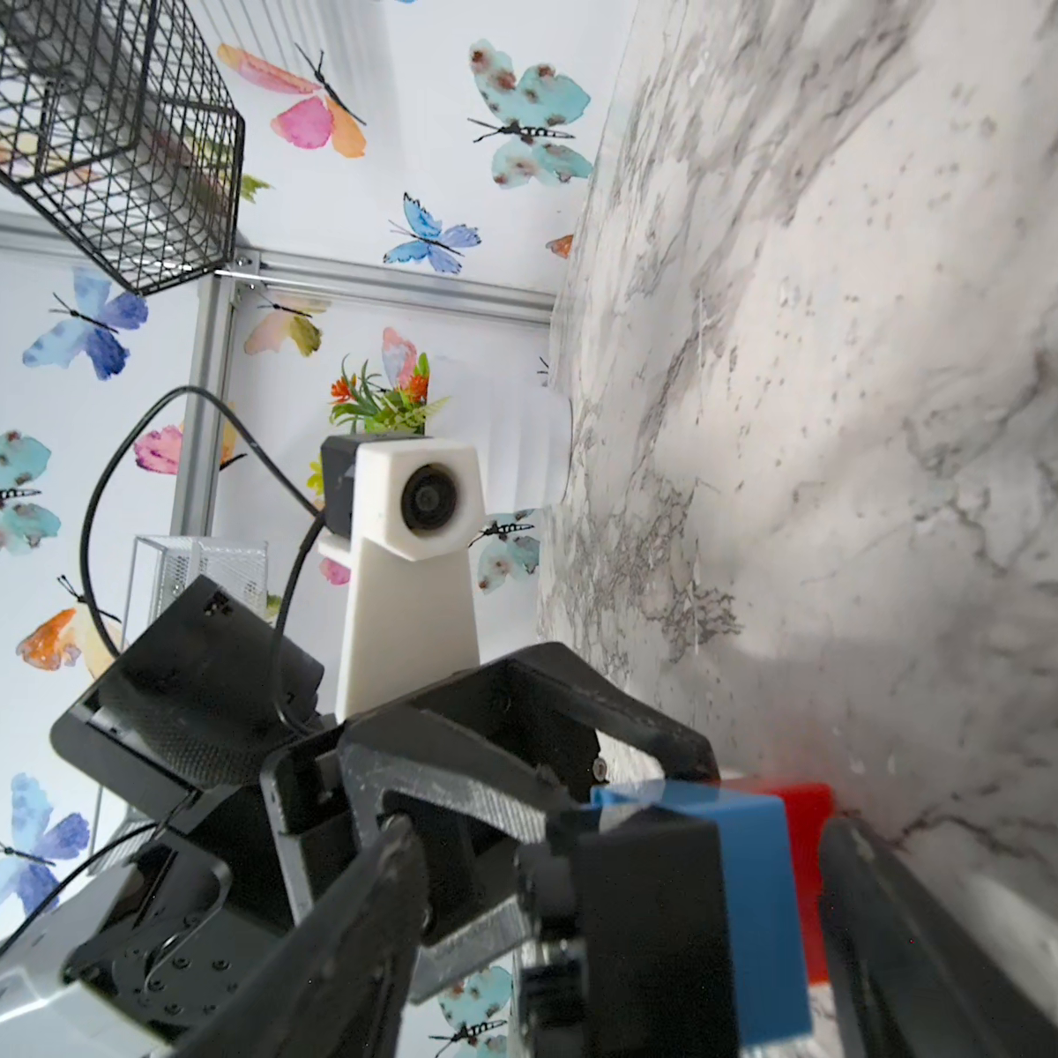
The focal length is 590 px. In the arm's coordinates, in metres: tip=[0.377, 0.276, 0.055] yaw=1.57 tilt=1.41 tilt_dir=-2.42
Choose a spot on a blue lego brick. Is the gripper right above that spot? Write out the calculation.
Blue lego brick: at (770, 972)
Going straight down, the gripper lands at: (877, 858)
Gap right in the picture ≈ 0.009 m (measured parallel to the ground, though from here the point appears left of the landing spot)
Gap up in the picture ≈ -0.013 m
Picture right, in the arm's axes = (cos(yaw), sin(yaw)) = (cos(1.57), sin(1.57)) = (0.001, 1.000)
Picture up, in the arm's axes = (-sin(yaw), cos(yaw)) = (-1.000, 0.001)
Move = gap right * picture right + gap up * picture up = 0.009 * (0.001, 1.000) + (-0.013) * (-1.000, 0.001) = (0.013, 0.009) m
Target = tip + move = (0.377, 0.276) + (0.013, 0.009) = (0.390, 0.285) m
Length of the move = sqrt(0.013^2 + 0.009^2) = 0.016 m
Lined up (within 0.02 m)? 0.016 < 0.02, so yes
